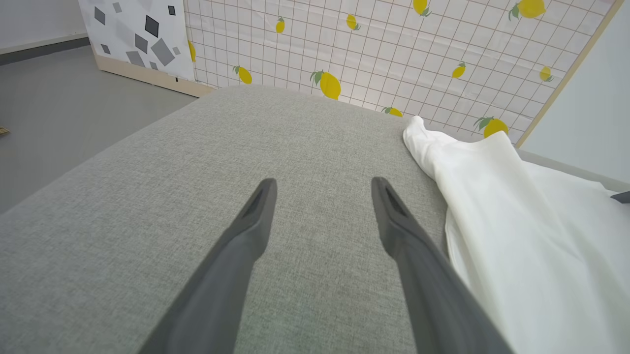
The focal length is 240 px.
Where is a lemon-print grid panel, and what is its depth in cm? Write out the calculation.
Position in the image: (393, 44)
Opposite edges: (194, 71), (568, 71)
Size in pixels = 568 − 194 = 374 px
Physical size ≈ 128.6 cm
Distance from the camera = focal length × physical size ÷ size in pixels = 240 × 128.6 ÷ 374 = 82.5 cm
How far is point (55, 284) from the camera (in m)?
0.141
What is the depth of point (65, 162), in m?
0.752
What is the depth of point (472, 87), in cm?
75.7
